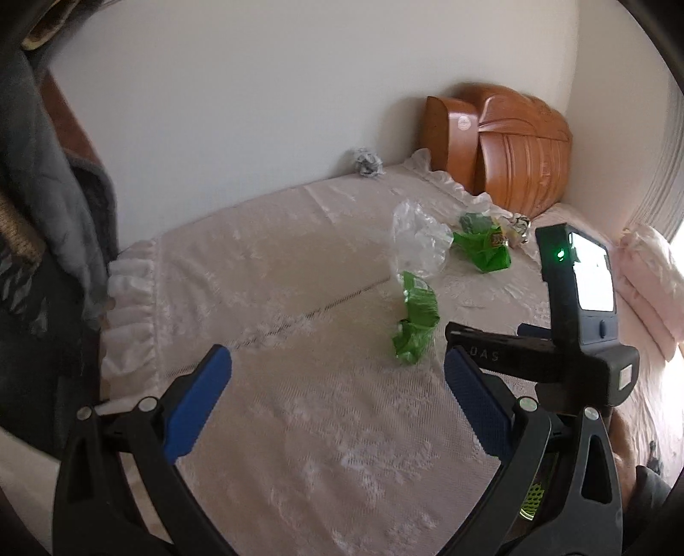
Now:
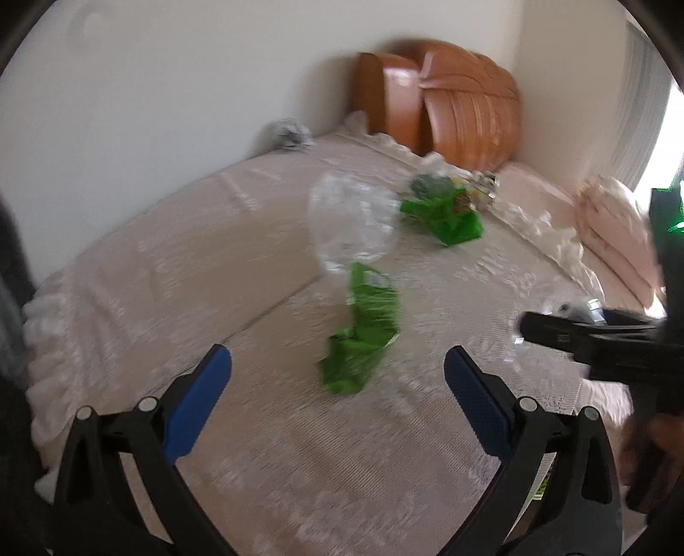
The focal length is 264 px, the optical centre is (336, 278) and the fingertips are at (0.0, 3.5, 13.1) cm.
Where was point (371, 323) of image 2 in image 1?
[419, 313]
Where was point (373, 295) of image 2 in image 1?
[421, 295]
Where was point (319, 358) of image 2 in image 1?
[380, 335]
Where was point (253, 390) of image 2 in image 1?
[326, 351]
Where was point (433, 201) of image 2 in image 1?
[475, 235]
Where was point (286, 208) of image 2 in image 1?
[359, 224]
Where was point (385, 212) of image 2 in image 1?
[437, 240]
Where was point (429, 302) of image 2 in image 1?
[462, 311]
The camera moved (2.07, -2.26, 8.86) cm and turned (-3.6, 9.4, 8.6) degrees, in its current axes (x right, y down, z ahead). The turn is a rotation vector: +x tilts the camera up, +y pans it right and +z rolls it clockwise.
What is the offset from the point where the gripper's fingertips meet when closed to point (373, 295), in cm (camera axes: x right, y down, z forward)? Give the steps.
Same point in image 1: (421, 295)
Lens distortion: small
Without the rotation = (421, 295) rotated by (3.6, -9.4, -8.6) degrees = (376, 269)
Parallax in y = 269 - 295 = -26 px
Pixels from centre = 269 - 278 = -9 px
Depth = (focal length · move down - pixels from centre · move ahead) / parallax = (264 · (-2.26) - (-9) · 8.86) / (-26) = (-596.64 - (-79.74)) / (-26) = -516.9 / (-26) = 19.9 cm
Right of the camera = (x - centre x) · depth / focal length = (373 - 336) · 19.9 / 264 = 2.8 cm
Down from the camera = (y - centre y) · depth / focal length = (295 - 278) · 19.9 / 264 = 1.3 cm
Offset = (right, down, depth) - fingertips = (2.8, 1.3, 19.9) - (0.0, 3.5, 13.1) = (2.8, -2.2, 6.8) cm
Between the fingers? no
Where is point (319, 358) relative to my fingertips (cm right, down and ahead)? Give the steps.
Same point in image 1: (380, 335)
Lens distortion: small
Without the rotation = (380, 335) rotated by (3.6, -9.4, -8.6) degrees = (343, 313)
Parallax in y = 313 - 358 = -45 px
Pixels from centre = 313 - 278 = 35 px
Depth = (focal length · move down - pixels from centre · move ahead) / parallax = (264 · (-2.26) - 35 · 8.86) / (-45) = (-596.64 - 310.1) / (-45) = -906.74 / (-45) = 20.1 cm
Right of the camera ≈ -1.4 cm
Down from the camera ≈ 6.3 cm
Offset = (right, down, depth) - fingertips = (-1.4, 6.3, 20.1) - (0.0, 3.5, 13.1) = (-1.4, 2.8, 7.0) cm
Between the fingers? no
